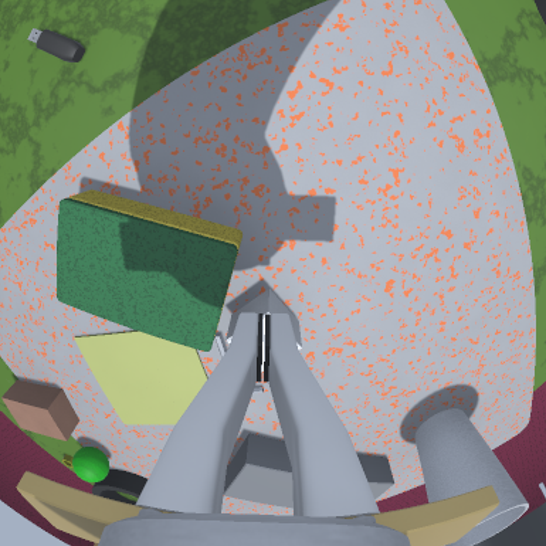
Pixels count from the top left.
In camera coordinates, the block at <273, 472> has a depth of 8 inches.
In camera coordinates, the tile at <143, 375> has a depth of 8 inches.
In camera coordinates, the plug at <57, 44> has a depth of 5 inches.
In camera coordinates, the sponge at <145, 267> has a depth of 6 inches.
